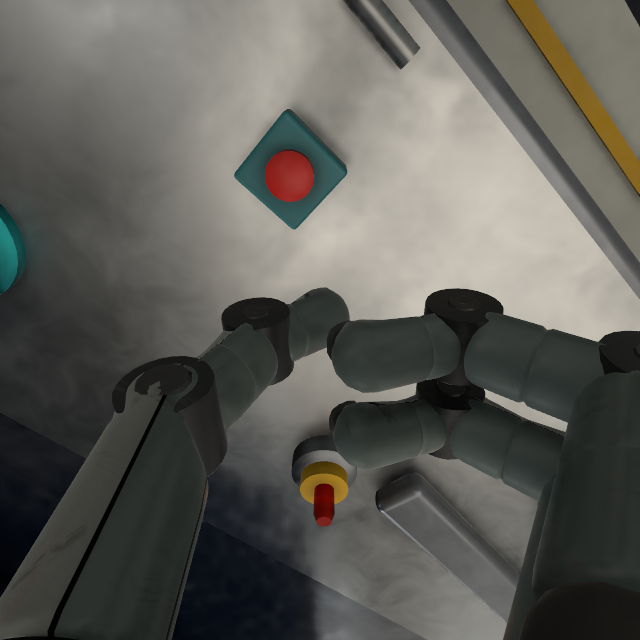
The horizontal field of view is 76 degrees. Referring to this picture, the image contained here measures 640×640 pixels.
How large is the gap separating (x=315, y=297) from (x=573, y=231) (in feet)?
0.934

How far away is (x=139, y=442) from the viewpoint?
0.068 m

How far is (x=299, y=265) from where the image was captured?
0.332m

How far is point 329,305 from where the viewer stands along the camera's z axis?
4.62 inches

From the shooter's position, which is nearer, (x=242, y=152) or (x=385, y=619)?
(x=242, y=152)

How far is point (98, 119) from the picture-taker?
0.281 meters

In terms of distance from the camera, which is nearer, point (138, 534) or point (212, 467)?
point (138, 534)

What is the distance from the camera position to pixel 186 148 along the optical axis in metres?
0.290

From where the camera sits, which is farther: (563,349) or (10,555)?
(10,555)

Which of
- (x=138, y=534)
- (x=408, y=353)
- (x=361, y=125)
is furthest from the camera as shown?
(x=361, y=125)

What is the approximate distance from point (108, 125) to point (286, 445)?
0.325 m

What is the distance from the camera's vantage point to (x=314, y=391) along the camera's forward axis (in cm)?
39.7

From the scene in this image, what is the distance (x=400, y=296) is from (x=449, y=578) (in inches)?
17.12

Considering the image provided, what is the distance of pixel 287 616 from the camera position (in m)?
0.686

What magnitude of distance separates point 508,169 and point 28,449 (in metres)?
0.592

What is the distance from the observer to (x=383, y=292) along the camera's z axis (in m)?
0.343

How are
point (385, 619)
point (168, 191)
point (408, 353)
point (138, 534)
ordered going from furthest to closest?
point (385, 619), point (168, 191), point (408, 353), point (138, 534)

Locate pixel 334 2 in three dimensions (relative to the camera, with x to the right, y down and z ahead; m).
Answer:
(0.009, -0.192, 0.248)

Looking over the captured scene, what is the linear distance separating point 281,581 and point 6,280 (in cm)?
56.5

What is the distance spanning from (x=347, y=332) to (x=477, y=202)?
26.4cm

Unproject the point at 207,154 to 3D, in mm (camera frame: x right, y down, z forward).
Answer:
(-80, -117, 292)

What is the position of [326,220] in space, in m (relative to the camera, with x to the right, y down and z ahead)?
(0.005, -0.076, 0.314)

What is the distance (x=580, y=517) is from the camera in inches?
1.83
